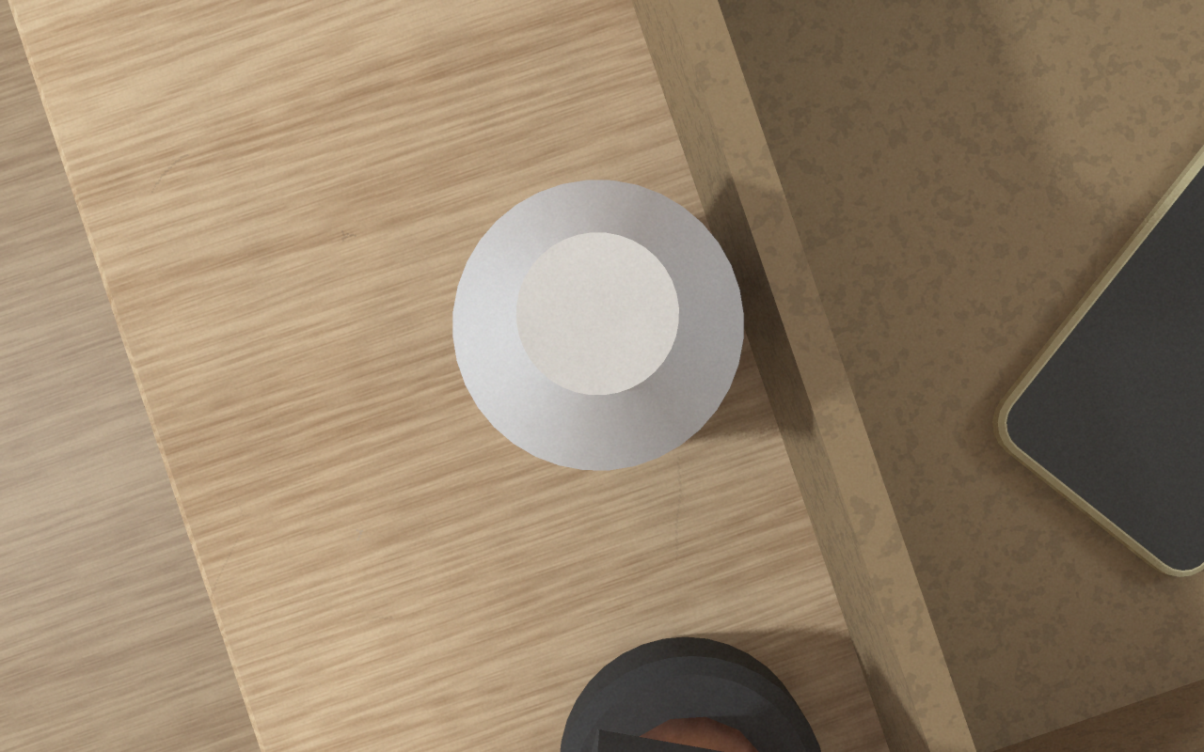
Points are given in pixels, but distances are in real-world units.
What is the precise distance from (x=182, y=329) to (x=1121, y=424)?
0.269 metres

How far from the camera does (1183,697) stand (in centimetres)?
36.6

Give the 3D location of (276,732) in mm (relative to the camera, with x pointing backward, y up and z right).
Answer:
(-378, -103, -94)

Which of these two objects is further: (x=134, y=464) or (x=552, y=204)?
(x=134, y=464)

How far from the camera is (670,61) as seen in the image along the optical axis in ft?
1.125

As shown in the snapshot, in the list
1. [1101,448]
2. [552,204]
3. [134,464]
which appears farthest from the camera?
[134,464]

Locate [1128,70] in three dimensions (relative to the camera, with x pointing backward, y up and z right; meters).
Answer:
(-0.377, 0.088, 0.151)

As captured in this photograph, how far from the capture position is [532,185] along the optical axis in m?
0.380

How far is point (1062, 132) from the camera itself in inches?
14.84

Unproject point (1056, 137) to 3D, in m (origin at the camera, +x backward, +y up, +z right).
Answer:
(-0.377, 0.069, 0.131)

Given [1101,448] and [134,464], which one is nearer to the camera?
[1101,448]

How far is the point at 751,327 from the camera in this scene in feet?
1.192

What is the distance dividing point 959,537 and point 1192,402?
7.4 centimetres

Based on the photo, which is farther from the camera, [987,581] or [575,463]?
[987,581]

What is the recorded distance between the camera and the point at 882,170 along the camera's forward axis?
377 mm

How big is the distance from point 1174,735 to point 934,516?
0.083 metres

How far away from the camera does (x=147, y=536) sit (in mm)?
984

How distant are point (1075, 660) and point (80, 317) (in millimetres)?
816

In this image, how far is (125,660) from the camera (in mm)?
983

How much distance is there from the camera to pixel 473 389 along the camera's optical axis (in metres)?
0.281

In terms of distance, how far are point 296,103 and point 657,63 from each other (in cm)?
10.5

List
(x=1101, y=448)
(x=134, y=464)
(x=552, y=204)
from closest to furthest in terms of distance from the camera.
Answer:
(x=552, y=204) → (x=1101, y=448) → (x=134, y=464)

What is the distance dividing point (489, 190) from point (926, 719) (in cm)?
18.8
